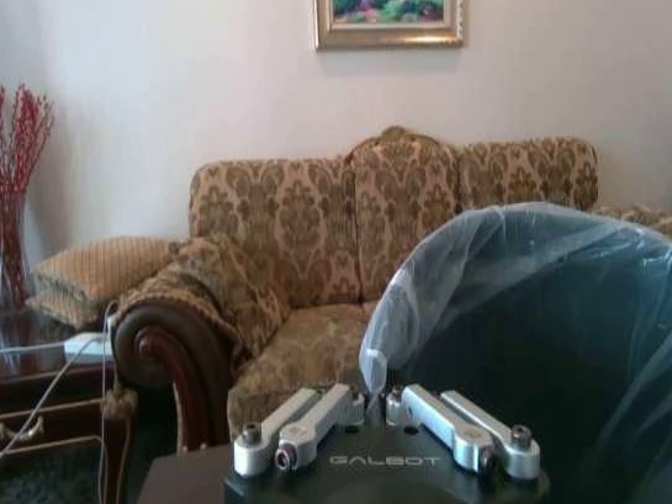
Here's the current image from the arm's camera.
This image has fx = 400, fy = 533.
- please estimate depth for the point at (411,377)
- 0.24 metres
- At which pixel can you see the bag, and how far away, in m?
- (569,341), 0.26 metres
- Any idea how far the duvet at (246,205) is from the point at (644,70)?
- I don't see any duvet in this image.
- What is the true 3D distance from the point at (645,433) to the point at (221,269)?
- 1.30 metres
